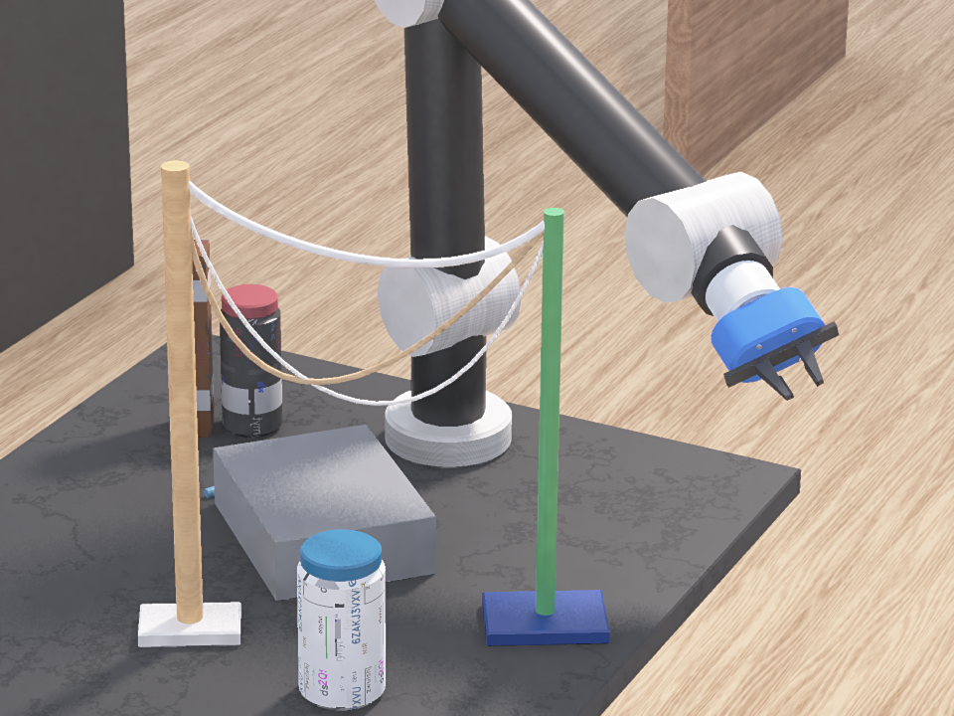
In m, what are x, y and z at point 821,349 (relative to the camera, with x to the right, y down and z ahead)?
(0.599, -0.015, 5.508)

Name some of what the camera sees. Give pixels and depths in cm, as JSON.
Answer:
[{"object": "box", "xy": [318, 497], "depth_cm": 296.6}]

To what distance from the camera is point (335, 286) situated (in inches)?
225.60

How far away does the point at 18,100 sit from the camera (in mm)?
5345

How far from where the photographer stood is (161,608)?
9.409 ft

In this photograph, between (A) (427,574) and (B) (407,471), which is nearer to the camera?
(A) (427,574)

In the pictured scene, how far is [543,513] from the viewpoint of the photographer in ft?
9.251

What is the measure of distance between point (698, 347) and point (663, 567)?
2551 mm

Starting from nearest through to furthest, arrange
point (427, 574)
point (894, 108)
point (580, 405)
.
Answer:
1. point (427, 574)
2. point (580, 405)
3. point (894, 108)

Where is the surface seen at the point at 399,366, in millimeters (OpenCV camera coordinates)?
(-132, 14, 5429)

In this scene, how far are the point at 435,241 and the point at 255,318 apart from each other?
209 millimetres

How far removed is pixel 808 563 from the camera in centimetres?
481.1

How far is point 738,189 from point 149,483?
67.5cm

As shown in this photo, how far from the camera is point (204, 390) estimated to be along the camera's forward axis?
3.190m

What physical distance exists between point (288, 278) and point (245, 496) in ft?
9.222

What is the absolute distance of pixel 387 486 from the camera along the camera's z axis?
9.800 ft

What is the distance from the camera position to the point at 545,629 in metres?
2.839
